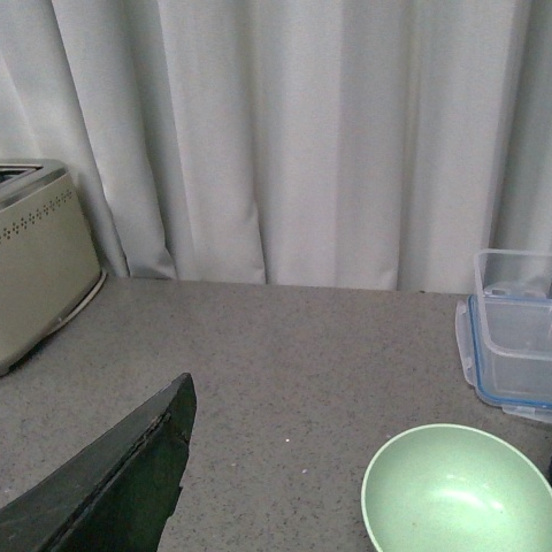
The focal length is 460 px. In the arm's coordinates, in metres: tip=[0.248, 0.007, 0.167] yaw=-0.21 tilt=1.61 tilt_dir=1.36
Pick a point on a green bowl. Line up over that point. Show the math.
Green bowl: at (464, 497)
Spot straight below the gripper: below the picture
Offset right in the picture ≈ 0.084 m
Offset up in the picture ≈ 0.161 m
Picture right, in the arm's axes = (cos(yaw), sin(yaw)) = (cos(-0.21), sin(-0.21)) = (0.978, -0.208)
Picture up, in the arm's axes = (-sin(yaw), cos(yaw)) = (0.208, 0.978)
Move = offset right × picture right + offset up × picture up = 0.084 × (0.978, -0.208) + 0.161 × (0.208, 0.978) = (0.116, 0.140) m
Goal = tip + move = (0.248, 0.007) + (0.116, 0.140) = (0.364, 0.147) m
Distance to move = √(0.116² + 0.140²) = 0.182 m
Lined up already (within 0.02 m)? 0.182 ≥ 0.02, so no
